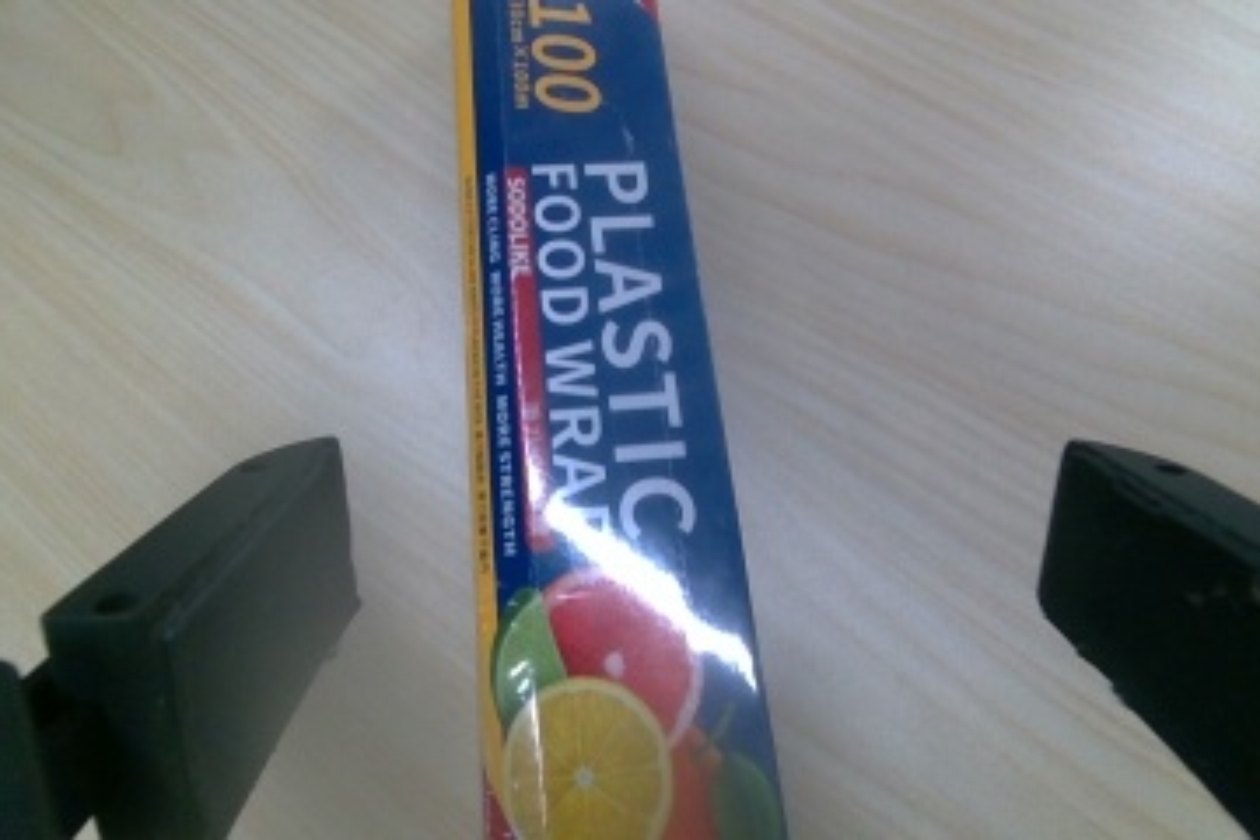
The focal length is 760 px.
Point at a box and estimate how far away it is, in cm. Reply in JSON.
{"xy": [628, 754], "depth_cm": 12.6}
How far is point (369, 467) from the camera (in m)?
0.203
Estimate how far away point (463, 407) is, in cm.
20.8
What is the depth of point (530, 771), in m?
0.126
